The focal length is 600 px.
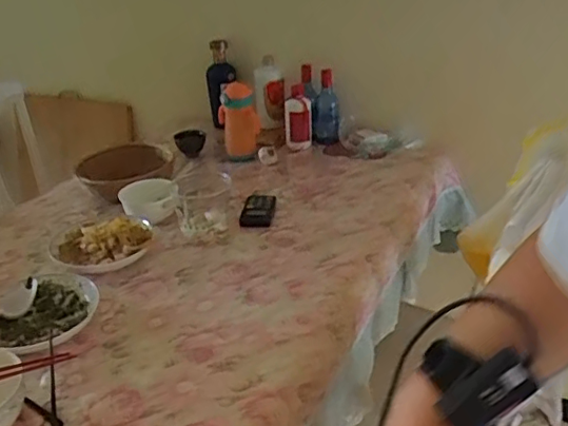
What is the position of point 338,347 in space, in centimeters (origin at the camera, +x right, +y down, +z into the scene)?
(8.2, 20.1, 90.5)

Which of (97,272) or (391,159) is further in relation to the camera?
(391,159)

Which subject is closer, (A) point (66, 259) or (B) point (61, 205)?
(A) point (66, 259)

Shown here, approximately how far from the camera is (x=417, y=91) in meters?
1.696

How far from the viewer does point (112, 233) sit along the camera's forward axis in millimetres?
1104

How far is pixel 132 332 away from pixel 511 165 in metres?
1.160

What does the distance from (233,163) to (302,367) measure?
771 mm

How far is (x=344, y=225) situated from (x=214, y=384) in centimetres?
49.7

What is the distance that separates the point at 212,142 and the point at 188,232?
56.1 cm

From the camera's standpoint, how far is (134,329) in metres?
0.910

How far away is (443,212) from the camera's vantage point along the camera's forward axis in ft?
5.118

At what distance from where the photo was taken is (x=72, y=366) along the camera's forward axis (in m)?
0.828

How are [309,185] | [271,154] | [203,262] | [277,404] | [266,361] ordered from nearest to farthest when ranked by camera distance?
[277,404] < [266,361] < [203,262] < [309,185] < [271,154]

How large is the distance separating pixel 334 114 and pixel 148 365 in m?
0.989

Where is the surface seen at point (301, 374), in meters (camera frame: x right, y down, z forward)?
(0.024, 0.222, 0.828)

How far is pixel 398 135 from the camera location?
5.265ft

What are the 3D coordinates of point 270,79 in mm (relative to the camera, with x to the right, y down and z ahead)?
(-40, -381, 1715)

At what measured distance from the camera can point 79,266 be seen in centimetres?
104.8

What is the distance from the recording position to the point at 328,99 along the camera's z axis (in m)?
1.634

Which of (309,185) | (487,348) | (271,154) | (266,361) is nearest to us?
(487,348)

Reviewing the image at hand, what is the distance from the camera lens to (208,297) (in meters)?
0.993

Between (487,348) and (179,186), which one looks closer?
(487,348)

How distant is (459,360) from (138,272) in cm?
71.4
